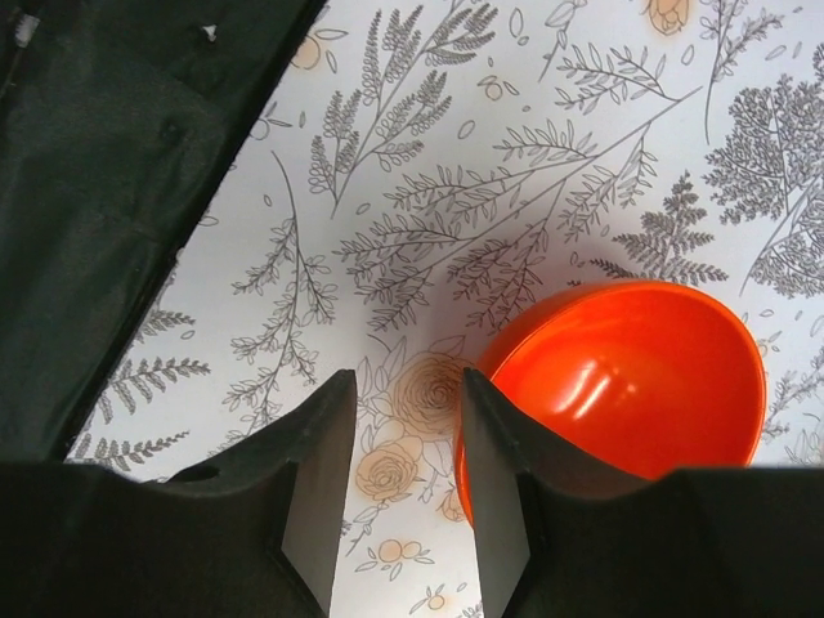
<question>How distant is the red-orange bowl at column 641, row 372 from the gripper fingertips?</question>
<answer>approximately 95 mm</answer>
